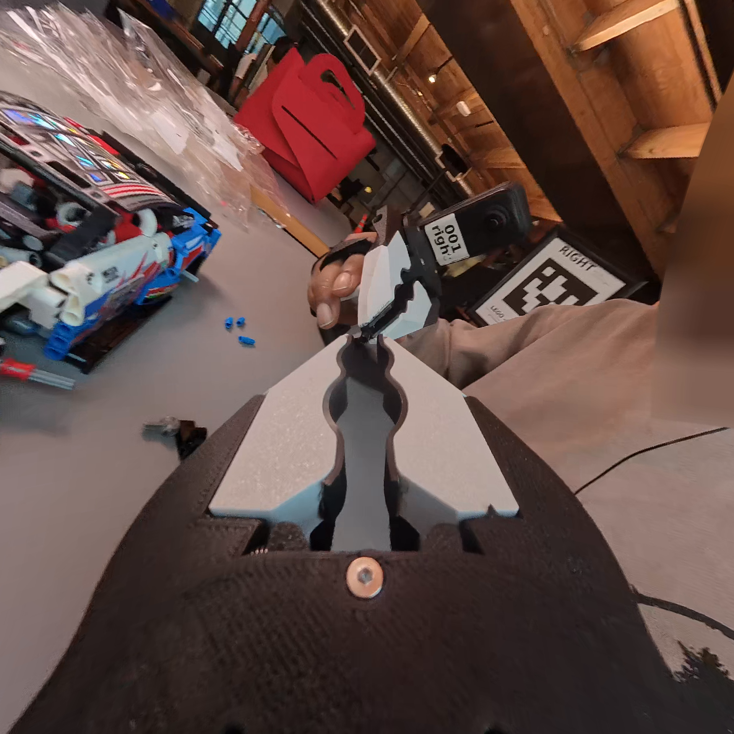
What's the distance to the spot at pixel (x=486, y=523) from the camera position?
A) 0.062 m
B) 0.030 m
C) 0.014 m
A

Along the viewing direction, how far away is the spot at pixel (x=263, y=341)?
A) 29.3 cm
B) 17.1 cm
A

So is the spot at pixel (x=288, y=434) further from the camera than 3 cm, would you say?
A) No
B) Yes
B

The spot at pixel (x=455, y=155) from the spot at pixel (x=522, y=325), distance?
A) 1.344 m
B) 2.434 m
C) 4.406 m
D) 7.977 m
C

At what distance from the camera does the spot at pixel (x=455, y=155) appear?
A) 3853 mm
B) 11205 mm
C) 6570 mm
A

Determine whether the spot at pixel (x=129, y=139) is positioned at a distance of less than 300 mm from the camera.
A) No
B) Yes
A

